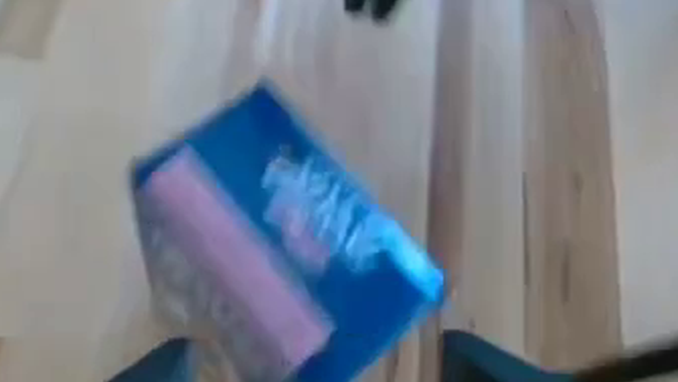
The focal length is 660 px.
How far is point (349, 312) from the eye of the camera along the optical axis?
5.54 inches

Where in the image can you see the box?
(282,259)

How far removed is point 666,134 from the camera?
0.343 meters

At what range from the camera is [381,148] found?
0.308 meters

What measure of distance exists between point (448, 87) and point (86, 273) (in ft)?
0.622

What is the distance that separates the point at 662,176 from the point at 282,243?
25.0 centimetres

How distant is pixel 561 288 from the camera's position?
11.69 inches

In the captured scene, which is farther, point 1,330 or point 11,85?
point 11,85

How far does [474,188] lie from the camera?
309 mm

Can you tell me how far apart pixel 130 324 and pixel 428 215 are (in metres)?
0.137

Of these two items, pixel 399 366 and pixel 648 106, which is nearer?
pixel 399 366

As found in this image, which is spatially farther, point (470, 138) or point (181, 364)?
point (470, 138)

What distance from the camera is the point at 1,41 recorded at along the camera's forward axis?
0.292m

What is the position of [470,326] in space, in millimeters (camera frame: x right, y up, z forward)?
(54, -57, 281)

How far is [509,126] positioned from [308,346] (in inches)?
8.59

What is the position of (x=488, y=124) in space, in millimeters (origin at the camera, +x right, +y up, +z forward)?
(69, 31, 325)

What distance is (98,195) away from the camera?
0.271 m

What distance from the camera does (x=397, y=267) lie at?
0.146m
